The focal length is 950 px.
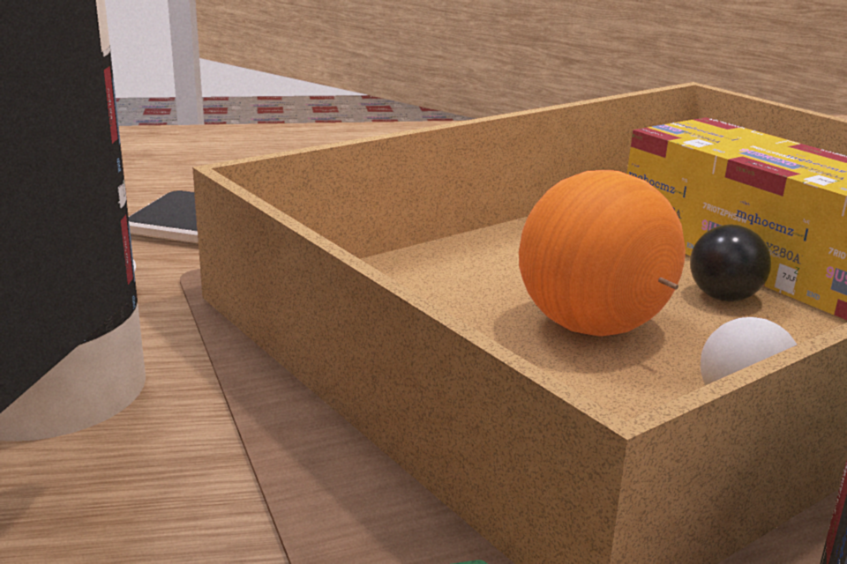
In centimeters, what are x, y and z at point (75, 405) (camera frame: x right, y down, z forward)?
(-14.7, 5.2, 40.0)

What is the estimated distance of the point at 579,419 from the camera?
28.7 centimetres

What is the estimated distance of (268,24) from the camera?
5194mm

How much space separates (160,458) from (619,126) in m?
0.41

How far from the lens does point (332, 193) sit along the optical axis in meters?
0.54

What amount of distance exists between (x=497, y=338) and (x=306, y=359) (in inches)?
4.05

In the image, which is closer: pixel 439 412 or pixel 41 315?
pixel 41 315

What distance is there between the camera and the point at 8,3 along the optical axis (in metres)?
0.27

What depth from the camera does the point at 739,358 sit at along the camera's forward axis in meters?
0.40

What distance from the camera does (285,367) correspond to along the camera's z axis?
0.45 m

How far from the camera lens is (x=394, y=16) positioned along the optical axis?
15.248 ft

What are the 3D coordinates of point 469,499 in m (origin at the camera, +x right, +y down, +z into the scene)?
(0.017, 0.080, 0.347)

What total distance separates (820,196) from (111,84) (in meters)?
0.36

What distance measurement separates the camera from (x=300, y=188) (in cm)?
52.5

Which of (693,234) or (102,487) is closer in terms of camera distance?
(102,487)

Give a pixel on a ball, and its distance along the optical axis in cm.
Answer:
(730, 263), 50.3 cm

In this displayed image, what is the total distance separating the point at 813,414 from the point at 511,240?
28.6 centimetres

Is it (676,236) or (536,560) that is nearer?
(536,560)
